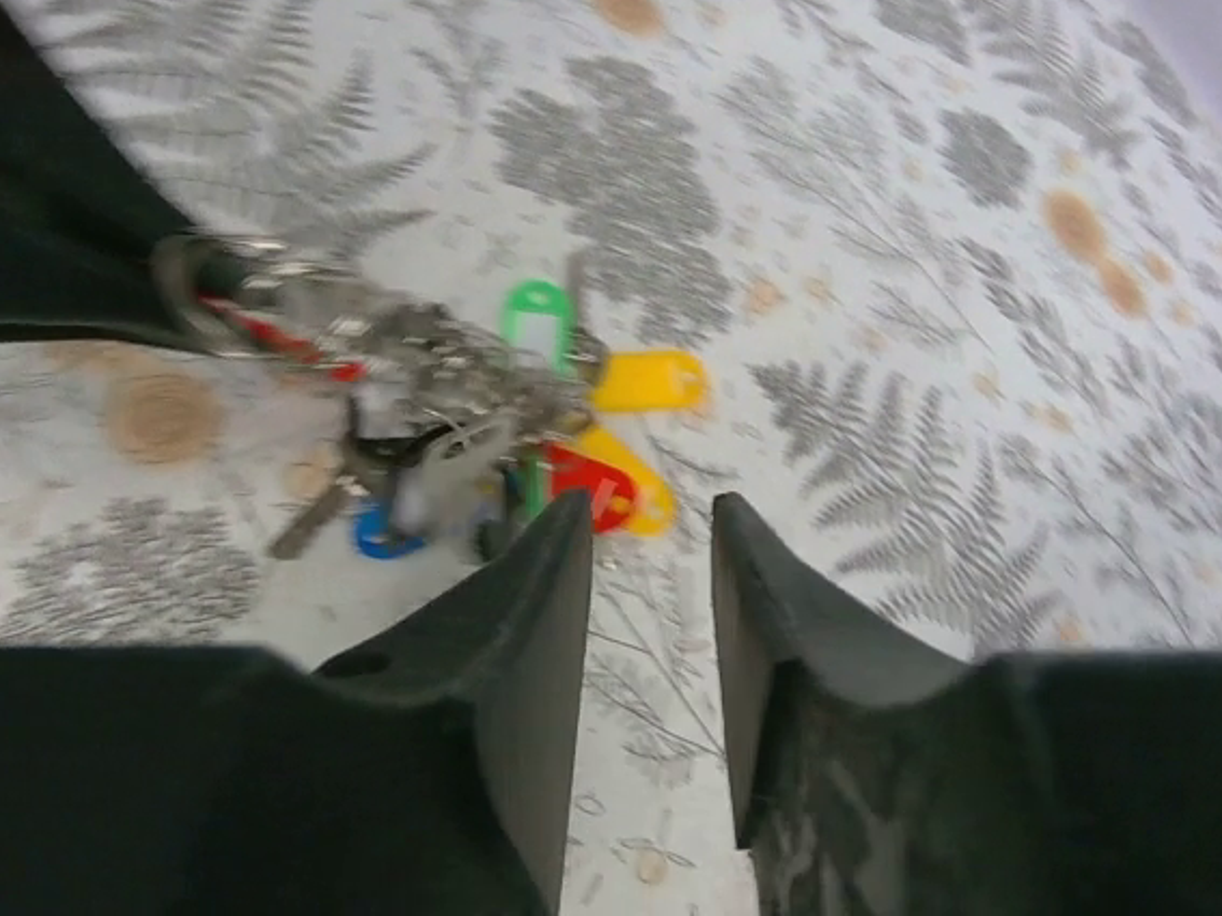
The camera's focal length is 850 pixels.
Based on the image, is the yellow tag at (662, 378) less than 1 centimetre across?
=> no
Imagine sliding the red-tagged key at (611, 490) to where the yellow tag at (662, 378) is: how far left/right, up/down and forward/back does it go, by the camera's axes?
=> right 1.6 centimetres; up 3.6 centimetres; forward 3.9 centimetres
